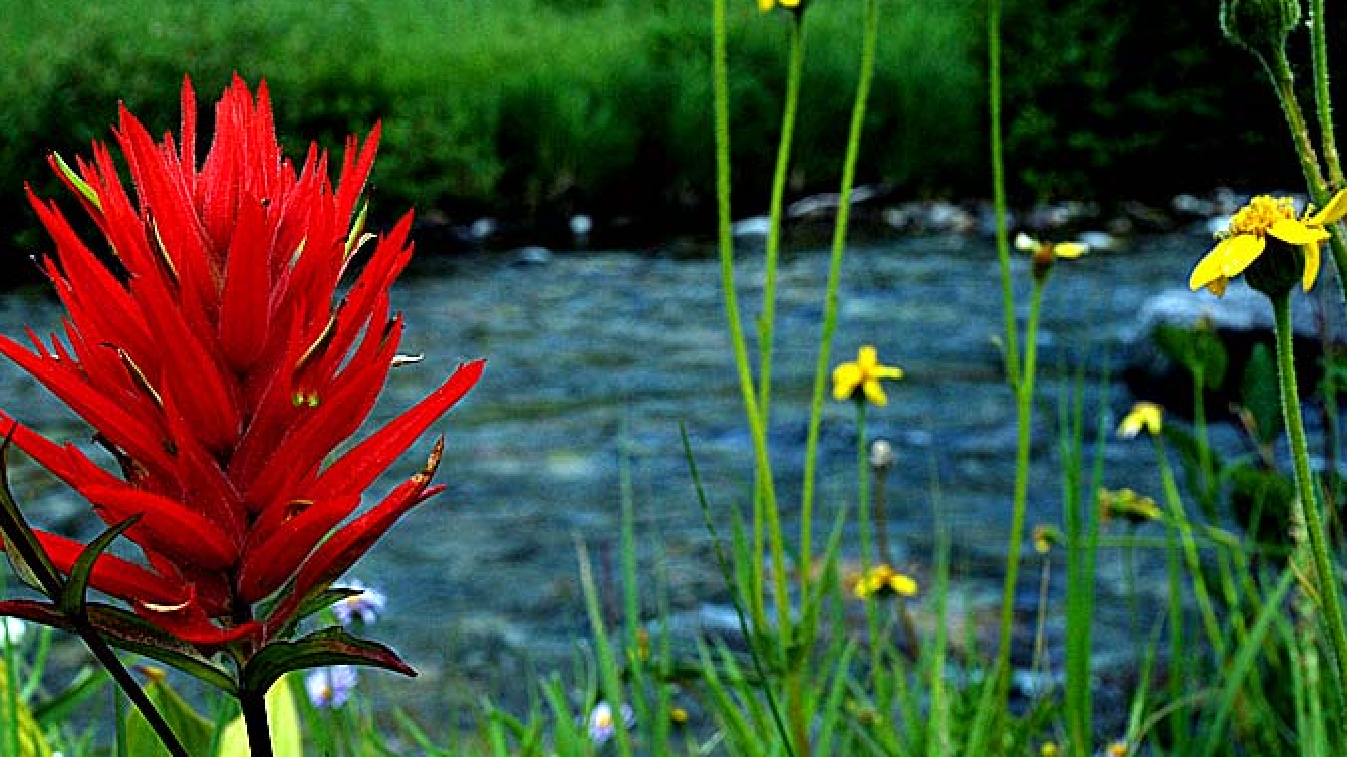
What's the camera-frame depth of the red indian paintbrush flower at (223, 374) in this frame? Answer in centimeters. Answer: Roughly 40.5 centimeters from the viewpoint.
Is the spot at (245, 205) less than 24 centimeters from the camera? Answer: nope
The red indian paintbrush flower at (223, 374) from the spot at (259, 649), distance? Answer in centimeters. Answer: Best guess: 4.3 centimeters.
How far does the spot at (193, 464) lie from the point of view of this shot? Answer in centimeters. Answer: Roughly 40.5 centimeters from the viewpoint.
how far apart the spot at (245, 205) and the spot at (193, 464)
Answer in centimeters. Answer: My estimate is 4.0 centimeters.
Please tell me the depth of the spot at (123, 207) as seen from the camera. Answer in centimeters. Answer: About 40.3 centimeters.
